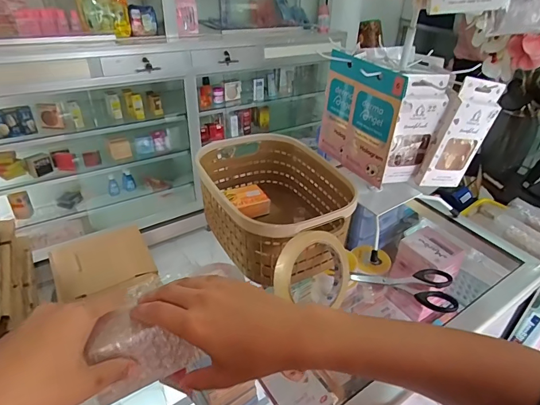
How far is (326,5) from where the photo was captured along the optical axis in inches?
83.54

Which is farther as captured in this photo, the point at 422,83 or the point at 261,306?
the point at 422,83

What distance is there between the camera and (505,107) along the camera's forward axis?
1117 millimetres

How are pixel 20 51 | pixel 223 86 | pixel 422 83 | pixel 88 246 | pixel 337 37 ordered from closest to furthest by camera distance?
pixel 422 83
pixel 88 246
pixel 20 51
pixel 223 86
pixel 337 37

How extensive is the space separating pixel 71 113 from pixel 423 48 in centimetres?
213.8

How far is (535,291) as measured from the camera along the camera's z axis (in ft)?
1.644

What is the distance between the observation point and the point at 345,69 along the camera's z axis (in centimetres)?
48.3

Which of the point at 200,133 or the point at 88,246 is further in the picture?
the point at 200,133

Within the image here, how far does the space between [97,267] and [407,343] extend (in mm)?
345

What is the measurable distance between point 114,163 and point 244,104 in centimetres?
70.5

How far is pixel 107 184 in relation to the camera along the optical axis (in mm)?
1848

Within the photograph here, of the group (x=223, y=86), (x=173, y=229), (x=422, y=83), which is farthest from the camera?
(x=223, y=86)

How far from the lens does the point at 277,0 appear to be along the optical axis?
7.415ft

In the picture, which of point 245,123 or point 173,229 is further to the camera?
point 245,123

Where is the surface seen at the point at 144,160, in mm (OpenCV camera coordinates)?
(-614, -206, 1951)

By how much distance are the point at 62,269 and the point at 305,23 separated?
2.114 metres

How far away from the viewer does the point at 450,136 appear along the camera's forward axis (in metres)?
0.446

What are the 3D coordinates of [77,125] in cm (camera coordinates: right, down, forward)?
(-79.4, -31.9, 167.1)

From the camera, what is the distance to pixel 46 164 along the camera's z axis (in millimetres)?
1662

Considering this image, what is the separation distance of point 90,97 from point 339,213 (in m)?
1.529

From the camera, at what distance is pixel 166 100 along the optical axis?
2123mm

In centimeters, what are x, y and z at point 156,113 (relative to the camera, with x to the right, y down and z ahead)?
(-51.0, -40.5, 179.7)

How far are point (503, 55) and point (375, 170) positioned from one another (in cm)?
82.9
